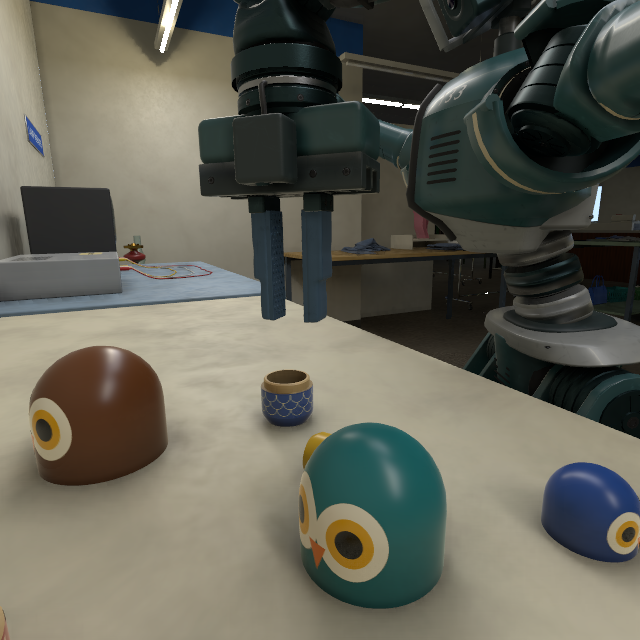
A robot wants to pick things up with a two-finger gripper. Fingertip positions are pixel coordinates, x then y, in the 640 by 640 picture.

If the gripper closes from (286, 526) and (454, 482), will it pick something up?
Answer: Yes

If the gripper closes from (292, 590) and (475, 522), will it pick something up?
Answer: No

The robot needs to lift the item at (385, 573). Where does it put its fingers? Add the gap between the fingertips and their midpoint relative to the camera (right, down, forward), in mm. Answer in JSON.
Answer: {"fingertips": [[278, 492], [470, 514]], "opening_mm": 89, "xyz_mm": [23, 85, 196]}

